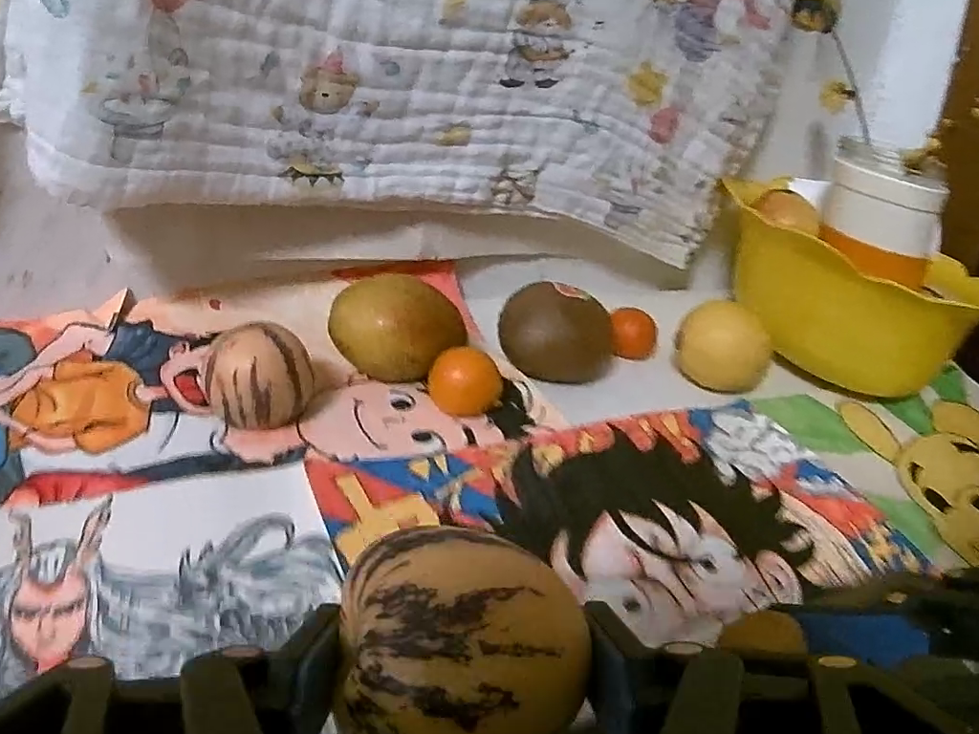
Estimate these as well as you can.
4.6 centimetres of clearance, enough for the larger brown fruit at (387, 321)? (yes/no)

no

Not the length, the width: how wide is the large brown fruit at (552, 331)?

about 6.3 centimetres

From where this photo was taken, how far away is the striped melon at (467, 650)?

about 11.3 centimetres

